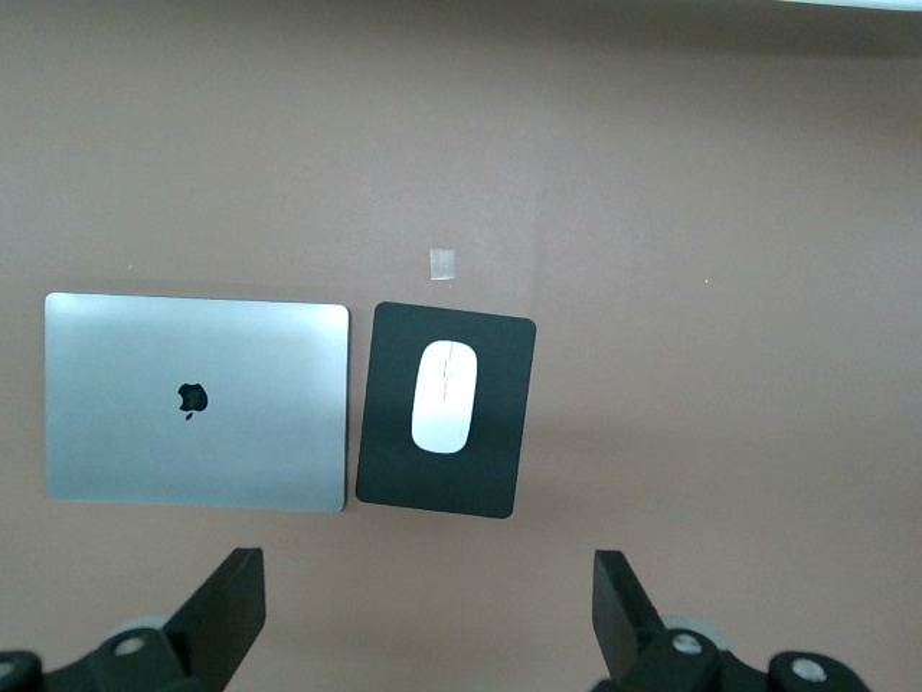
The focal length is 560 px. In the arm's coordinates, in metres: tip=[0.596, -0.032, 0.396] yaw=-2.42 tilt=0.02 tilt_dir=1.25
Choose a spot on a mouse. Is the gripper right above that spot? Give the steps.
Mouse: at (447, 375)
Where the gripper would land: (461, 375)
Gap right in the picture ≈ -0.014 m
Gap up in the picture ≈ 0.001 m
Picture right, in the arm's axes = (cos(yaw), sin(yaw)) = (cos(-2.42), sin(-2.42)) = (-0.751, -0.661)
Picture up, in the arm's axes = (-sin(yaw), cos(yaw)) = (0.661, -0.751)
Move = gap right × picture right + gap up × picture up = -0.014 × (-0.751, -0.661) + 0.001 × (0.661, -0.751) = (0.011, 0.009) m
Target = tip + move = (0.596, -0.032) + (0.011, 0.009) = (0.607, -0.023) m
Length of the move = √(0.011² + 0.009²) = 0.014 m
Lined up (within 0.02 m)? 0.014 < 0.02, so yes
